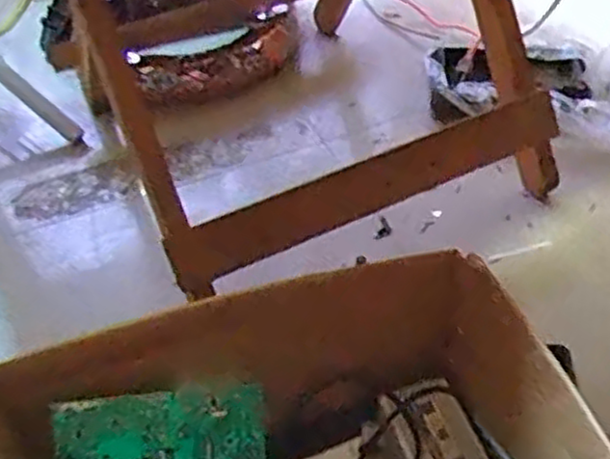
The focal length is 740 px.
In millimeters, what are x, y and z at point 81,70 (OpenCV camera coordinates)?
(-308, -218, 1041)

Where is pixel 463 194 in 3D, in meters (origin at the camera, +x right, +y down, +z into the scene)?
(0.196, -0.043, 0.914)

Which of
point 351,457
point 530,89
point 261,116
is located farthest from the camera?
point 261,116

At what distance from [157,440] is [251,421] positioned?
0.075 meters

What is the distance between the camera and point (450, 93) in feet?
3.270

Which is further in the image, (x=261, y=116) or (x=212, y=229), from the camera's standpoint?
(x=261, y=116)

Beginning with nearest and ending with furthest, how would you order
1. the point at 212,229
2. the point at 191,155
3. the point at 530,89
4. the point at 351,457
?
1. the point at 351,457
2. the point at 212,229
3. the point at 530,89
4. the point at 191,155

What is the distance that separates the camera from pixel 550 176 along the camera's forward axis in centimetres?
88.0

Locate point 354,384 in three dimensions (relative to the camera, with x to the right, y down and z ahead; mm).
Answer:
(42, 132, 632)

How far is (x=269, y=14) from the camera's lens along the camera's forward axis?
114.0cm

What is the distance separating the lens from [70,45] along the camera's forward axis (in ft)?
3.401

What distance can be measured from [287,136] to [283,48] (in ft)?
0.717

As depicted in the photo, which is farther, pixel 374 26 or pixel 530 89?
pixel 374 26

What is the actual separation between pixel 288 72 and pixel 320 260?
1.570 ft

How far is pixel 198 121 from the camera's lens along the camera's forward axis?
1.063m

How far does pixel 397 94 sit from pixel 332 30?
181 mm

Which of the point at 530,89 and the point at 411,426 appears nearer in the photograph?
the point at 411,426

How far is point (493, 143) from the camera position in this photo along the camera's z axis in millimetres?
835

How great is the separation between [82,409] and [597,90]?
737mm

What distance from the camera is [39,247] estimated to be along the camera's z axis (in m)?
0.896

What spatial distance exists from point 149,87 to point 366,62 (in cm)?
40.9

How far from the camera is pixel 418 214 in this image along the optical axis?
0.880 m

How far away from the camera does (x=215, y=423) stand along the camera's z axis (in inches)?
22.87
